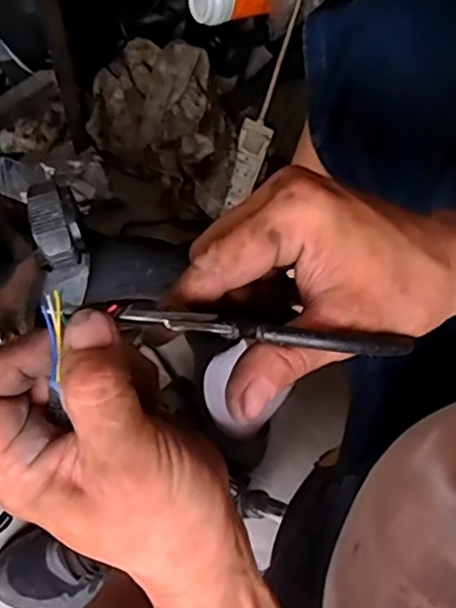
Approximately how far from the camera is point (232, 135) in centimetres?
83.7

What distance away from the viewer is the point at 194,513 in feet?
0.75

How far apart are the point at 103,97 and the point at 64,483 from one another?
68.6 centimetres

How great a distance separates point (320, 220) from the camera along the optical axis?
26.6cm

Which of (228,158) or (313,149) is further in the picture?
(228,158)

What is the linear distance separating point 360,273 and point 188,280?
0.07 metres

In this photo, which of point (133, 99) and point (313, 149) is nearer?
point (313, 149)

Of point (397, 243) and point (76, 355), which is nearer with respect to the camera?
point (76, 355)

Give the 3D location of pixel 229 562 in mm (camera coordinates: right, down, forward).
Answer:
(0, 106, 250)

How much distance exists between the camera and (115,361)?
0.23 meters

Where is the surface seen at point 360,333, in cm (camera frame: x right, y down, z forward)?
(5.5, 1.3, 26.6)

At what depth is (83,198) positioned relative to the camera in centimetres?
81.9

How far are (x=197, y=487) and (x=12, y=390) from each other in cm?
7.9

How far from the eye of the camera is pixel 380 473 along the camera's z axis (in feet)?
1.37

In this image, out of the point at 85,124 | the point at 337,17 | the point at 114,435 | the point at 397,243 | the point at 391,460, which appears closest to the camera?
the point at 114,435

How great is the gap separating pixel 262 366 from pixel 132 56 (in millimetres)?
654

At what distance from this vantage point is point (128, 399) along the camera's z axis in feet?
0.72

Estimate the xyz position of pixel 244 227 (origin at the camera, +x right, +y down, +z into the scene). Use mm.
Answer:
(7, -33, 271)

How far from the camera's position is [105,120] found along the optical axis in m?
0.81

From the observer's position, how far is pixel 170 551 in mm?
229

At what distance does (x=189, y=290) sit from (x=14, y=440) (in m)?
0.10

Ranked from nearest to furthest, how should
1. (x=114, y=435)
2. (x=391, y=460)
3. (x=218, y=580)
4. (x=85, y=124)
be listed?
(x=114, y=435) → (x=218, y=580) → (x=391, y=460) → (x=85, y=124)

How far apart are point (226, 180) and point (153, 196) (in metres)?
0.10
